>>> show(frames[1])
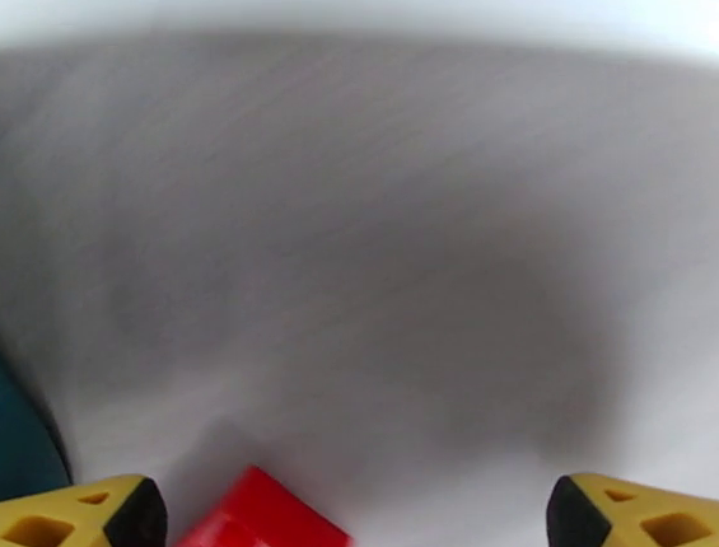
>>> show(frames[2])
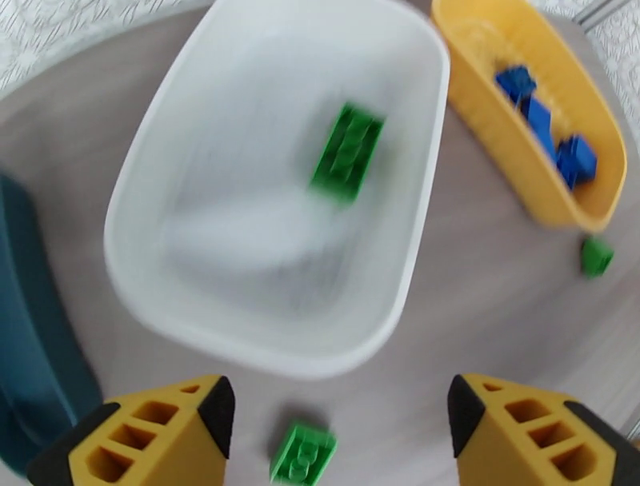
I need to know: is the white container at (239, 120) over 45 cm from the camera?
No
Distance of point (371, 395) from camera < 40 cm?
Yes
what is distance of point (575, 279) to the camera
Approx. 27.9 cm
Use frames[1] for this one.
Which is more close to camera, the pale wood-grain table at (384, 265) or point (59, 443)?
The pale wood-grain table at (384, 265)
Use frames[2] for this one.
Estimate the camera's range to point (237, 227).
Approx. 21.4 cm
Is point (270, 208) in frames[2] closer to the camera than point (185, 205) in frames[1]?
No
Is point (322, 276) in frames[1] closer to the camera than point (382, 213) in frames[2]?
Yes
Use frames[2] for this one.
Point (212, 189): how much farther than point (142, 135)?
Approx. 6.3 cm
